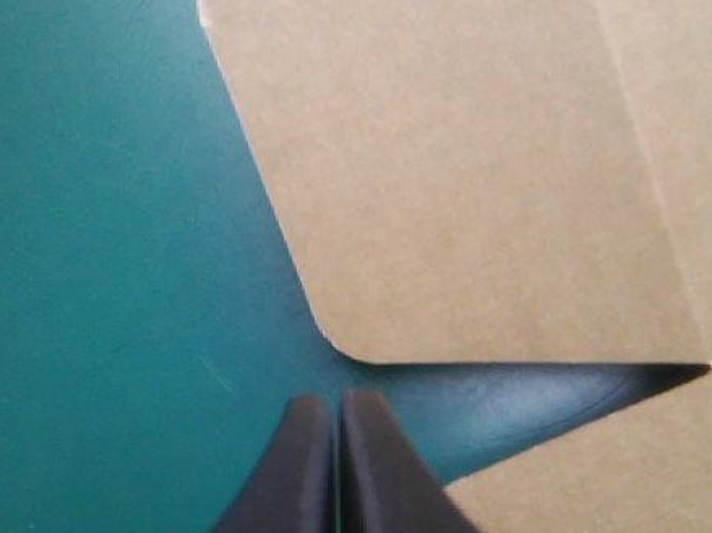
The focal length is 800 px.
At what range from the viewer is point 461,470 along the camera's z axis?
247 millimetres

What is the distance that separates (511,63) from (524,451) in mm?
126

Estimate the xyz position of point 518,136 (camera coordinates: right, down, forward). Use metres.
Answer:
(0.053, -0.043, 0.264)

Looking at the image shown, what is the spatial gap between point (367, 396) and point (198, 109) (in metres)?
0.18

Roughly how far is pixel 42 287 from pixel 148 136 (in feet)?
0.21

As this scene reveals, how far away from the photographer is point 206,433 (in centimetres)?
25.6

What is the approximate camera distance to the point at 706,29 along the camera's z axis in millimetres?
264

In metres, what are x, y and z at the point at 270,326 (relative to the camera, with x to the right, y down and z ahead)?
(-0.028, 0.020, 0.260)

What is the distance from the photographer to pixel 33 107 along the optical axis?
0.28 m

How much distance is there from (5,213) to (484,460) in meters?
0.18

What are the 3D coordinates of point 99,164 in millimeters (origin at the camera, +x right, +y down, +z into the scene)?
(-89, -36, 276)

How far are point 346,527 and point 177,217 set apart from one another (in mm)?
184

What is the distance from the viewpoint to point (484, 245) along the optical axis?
0.849 ft

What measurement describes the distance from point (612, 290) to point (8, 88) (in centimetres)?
21.9

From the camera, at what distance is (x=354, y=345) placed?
0.26 m

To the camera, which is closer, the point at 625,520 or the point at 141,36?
the point at 625,520

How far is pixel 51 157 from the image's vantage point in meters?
0.28

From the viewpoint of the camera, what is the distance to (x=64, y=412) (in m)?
0.26

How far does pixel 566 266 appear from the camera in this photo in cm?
25.5
